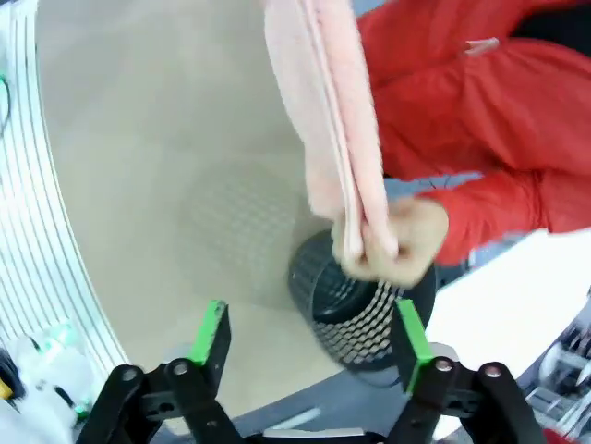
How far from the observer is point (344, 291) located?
70.7 cm

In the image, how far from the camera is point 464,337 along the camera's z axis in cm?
88.1

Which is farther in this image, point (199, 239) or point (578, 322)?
point (578, 322)

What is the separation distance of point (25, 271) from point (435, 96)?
3.027ft

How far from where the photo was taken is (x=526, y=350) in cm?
103.8

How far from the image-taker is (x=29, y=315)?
1.991 feet

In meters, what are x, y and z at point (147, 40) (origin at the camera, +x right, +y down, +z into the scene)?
(-0.282, -0.354, 0.515)

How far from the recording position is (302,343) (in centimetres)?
69.7

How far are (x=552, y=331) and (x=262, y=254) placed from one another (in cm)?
134.1

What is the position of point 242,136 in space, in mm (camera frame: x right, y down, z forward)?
(-102, -171, 603)

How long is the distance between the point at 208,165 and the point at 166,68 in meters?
0.20

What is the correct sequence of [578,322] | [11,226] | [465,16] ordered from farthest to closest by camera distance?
[578,322] → [11,226] → [465,16]

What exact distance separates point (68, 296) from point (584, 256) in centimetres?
197.6

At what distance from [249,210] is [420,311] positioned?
374 mm

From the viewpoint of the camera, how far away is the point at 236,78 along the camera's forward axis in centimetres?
58.3

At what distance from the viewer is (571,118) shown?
29.0cm

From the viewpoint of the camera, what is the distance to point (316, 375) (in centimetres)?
71.8

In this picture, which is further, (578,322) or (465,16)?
(578,322)

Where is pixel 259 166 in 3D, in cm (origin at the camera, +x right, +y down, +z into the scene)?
(-7.2, -11.7, 62.0)

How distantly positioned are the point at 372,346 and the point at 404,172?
1.170ft

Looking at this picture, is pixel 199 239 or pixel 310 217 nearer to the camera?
pixel 199 239

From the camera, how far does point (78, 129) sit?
19.61 inches

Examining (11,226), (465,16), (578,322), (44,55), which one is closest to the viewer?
(465,16)
